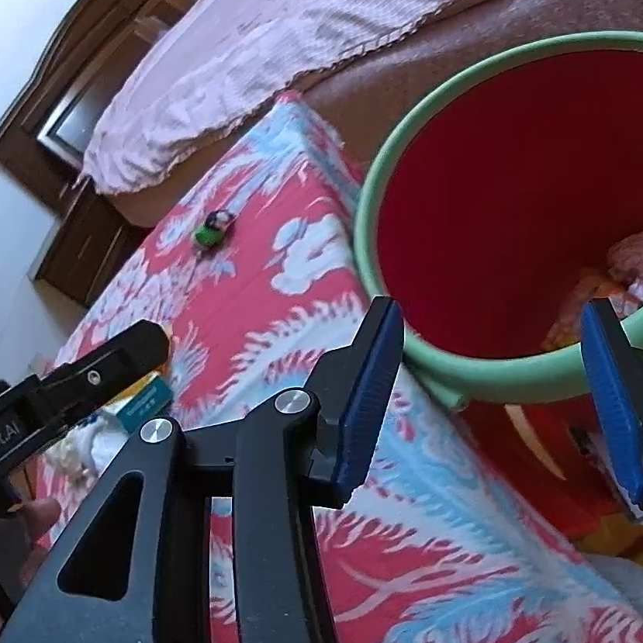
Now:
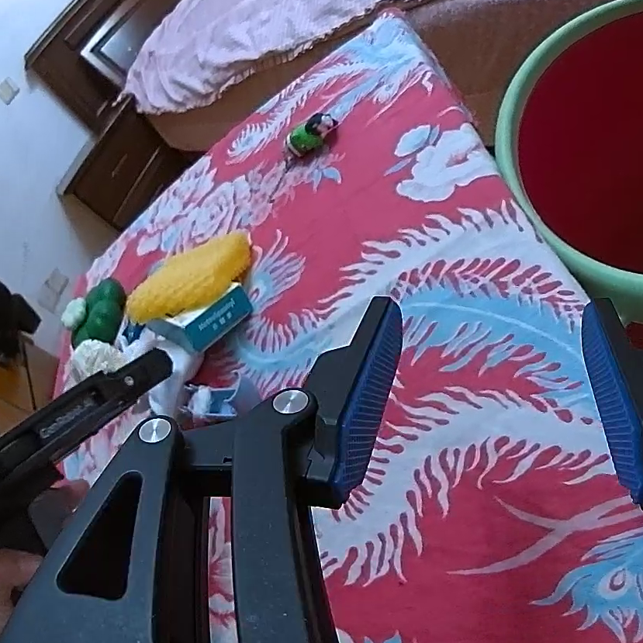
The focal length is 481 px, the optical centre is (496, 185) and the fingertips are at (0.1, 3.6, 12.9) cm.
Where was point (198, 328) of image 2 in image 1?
[127, 414]
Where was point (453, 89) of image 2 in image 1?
[328, 176]
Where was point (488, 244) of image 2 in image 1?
[331, 336]
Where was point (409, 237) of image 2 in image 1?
[278, 329]
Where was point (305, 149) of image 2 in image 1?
[209, 244]
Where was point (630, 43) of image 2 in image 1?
[498, 103]
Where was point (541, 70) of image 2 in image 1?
[403, 147]
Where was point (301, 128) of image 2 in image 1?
[203, 224]
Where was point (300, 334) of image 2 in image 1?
[205, 416]
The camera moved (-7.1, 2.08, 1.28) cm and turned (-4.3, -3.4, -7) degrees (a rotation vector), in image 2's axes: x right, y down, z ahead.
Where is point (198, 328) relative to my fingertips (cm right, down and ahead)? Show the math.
Same point in image 1: (127, 414)
Lens distortion: too large to triangulate
Depth by eye ≈ 22.4 cm
Right of the camera ≈ -16.8 cm
Down from the camera ≈ 8.0 cm
From the fingertips = (right, down, depth) - fingertips = (-16.8, 8.0, 22.4) - (0.1, 3.6, 12.9) = (-16.9, 4.4, 9.5) cm
Between the fingers? no
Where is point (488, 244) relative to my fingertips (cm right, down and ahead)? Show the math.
Same point in image 1: (331, 336)
Lens distortion: too large to triangulate
Depth by eye ≈ 21.5 cm
Right of the camera = (x - centre x) × depth / focal length = (488 - 496) × 21.5 / 481 = -0.4 cm
Down from the camera = (y - centre y) × depth / focal length = (244 - 185) × 21.5 / 481 = 2.6 cm
From the fingertips = (right, down, depth) - fingertips = (-0.4, 2.6, 21.5) - (0.1, 3.6, 12.9) = (-0.5, -1.0, 8.6) cm
Between the fingers? no
